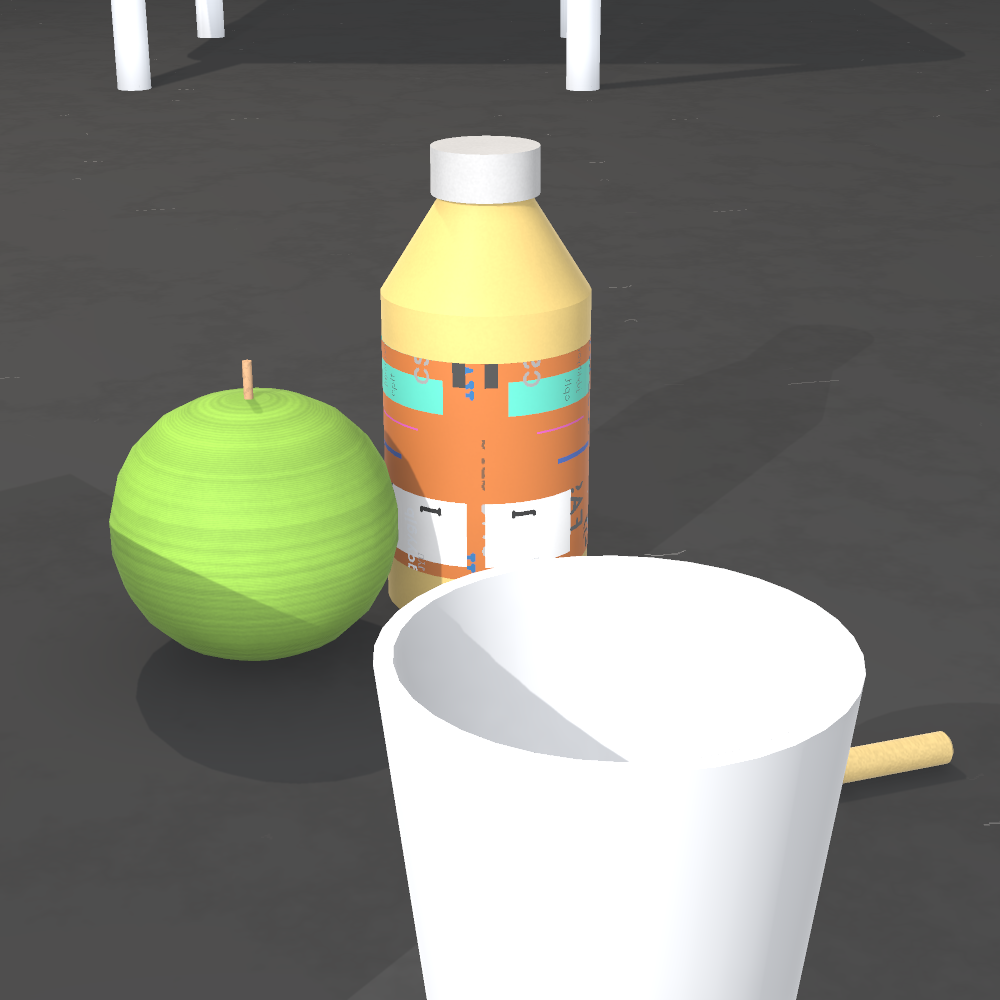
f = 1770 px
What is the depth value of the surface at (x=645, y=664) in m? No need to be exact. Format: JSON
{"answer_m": 0.30}

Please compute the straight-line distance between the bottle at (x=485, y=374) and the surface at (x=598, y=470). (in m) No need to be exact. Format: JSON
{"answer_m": 0.16}

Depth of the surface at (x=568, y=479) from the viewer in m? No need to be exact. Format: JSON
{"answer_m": 0.49}

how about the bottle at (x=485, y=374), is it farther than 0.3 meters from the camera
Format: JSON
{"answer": true}

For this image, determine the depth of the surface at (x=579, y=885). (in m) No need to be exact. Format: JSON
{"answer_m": 0.24}

